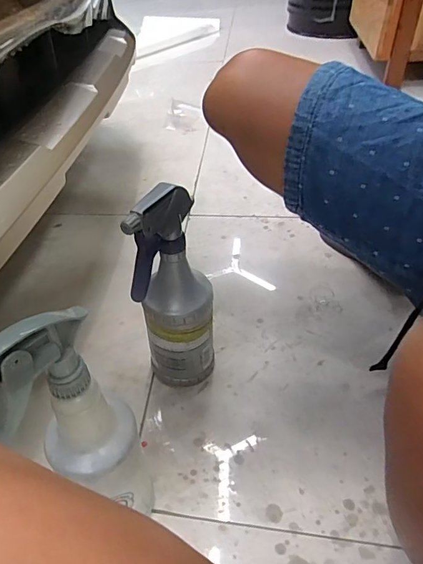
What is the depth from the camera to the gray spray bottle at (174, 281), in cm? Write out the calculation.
Edges: (151, 190), (196, 384)
Actual size across the line of sight ≈ 24.1 cm
Apparent size = √((196 - 151)² + (384 - 190)²) = 199 px
Focal length ≈ 420 px
Distance from the camera = focal length · actual size / apparent size = 420 · 24.1 / 199 = 50.9 cm
